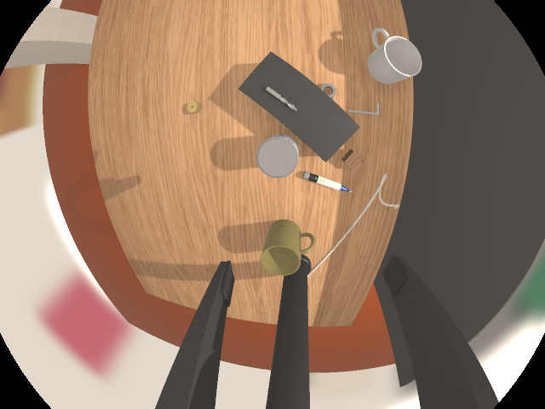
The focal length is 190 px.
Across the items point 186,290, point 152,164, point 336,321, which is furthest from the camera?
point 186,290

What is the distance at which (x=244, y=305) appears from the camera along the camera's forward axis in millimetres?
684

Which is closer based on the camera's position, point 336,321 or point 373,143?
point 373,143

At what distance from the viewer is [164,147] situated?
0.451m

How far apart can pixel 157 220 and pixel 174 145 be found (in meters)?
0.282

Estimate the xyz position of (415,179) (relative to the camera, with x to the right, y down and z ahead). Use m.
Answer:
(0.560, -0.099, 0.582)

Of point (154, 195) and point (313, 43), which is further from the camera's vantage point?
point (154, 195)

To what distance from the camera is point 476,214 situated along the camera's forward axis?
0.876 ft

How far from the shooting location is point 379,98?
12.96 inches

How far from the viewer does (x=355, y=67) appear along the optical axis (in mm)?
310

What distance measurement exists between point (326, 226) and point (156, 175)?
52.0 cm

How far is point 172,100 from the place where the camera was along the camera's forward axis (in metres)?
0.392

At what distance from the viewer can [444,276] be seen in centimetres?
36.1

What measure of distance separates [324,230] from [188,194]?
1.295 feet

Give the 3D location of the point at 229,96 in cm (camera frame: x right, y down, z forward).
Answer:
(-10.0, -25.0, 37.8)

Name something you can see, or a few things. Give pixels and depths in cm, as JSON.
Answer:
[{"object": "mug", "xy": [283, 256], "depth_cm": 48.7}, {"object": "can", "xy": [278, 156], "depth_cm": 31.6}, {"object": "hex key", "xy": [366, 112], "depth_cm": 34.6}, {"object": "marker", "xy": [324, 181], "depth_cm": 41.5}, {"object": "nut", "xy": [331, 88], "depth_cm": 33.1}, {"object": "block", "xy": [352, 159], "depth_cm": 37.0}]

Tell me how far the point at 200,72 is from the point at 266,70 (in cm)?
19.9

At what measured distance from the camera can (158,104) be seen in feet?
1.311
